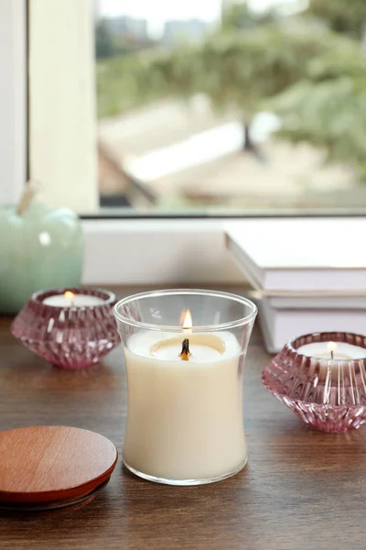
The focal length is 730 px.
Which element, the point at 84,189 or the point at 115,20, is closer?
the point at 84,189

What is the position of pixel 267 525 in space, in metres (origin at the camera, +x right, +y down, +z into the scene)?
(0.05, 0.15, 0.42)

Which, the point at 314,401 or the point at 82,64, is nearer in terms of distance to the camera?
the point at 314,401

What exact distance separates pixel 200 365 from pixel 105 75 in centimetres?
386

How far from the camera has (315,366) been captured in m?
0.55

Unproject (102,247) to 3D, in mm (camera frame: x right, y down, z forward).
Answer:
(-115, -38, 1033)

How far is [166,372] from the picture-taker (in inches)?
18.3

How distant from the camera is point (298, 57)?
4.16 m

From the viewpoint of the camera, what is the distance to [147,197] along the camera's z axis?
400cm

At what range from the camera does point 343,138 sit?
12.8 ft

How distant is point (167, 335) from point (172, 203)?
3.52 metres

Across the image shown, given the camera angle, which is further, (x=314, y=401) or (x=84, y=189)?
(x=84, y=189)

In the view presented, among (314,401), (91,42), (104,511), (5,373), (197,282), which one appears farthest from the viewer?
(91,42)

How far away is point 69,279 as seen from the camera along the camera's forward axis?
35.3 inches

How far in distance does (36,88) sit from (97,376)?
2.03 ft

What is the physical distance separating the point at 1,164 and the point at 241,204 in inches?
108

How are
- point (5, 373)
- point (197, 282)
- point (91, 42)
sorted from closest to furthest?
point (5, 373) < point (197, 282) < point (91, 42)

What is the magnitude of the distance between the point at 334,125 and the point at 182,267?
9.95 ft

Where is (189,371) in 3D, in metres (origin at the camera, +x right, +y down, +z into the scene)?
(0.00, 0.06, 0.46)

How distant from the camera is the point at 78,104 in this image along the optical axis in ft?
3.90

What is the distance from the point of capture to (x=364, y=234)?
92 centimetres

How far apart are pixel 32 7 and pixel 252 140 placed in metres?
3.03

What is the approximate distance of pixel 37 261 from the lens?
0.87 metres
